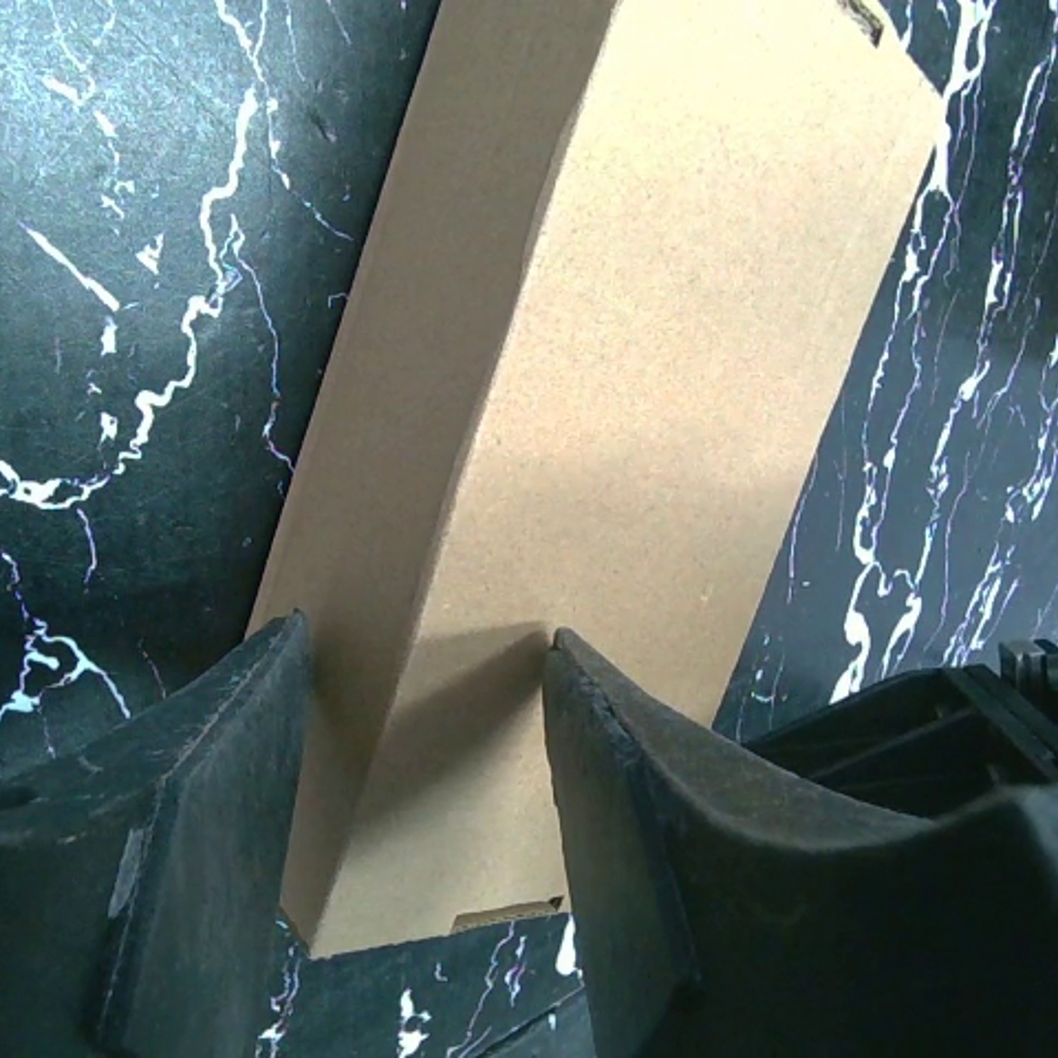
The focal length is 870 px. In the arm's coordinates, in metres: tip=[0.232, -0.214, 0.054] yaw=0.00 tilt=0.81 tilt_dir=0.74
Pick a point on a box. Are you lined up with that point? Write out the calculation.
Box: pixel (646, 203)
Where the gripper would land if lowered straight down: (421, 644)
Offset right in the image ~ 0.035 m
Offset up in the image ~ 0.071 m
Image right, in the arm's axes = (cos(yaw), sin(yaw)) = (cos(0.00), sin(0.00)) = (1.000, 0.000)
Image up, in the arm's axes = (-sin(yaw), cos(yaw)) = (0.000, 1.000)
Move = offset right * image right + offset up * image up = 0.035 * (1.000, 0.000) + 0.071 * (0.000, 1.000) = (0.035, 0.071) m
Target = tip + move = (0.232, -0.214) + (0.035, 0.071) = (0.267, -0.143) m
Length of the move = sqrt(0.035**2 + 0.071**2) = 0.079 m
Lined up (within 0.02 m)? 0.079 >= 0.02, so no
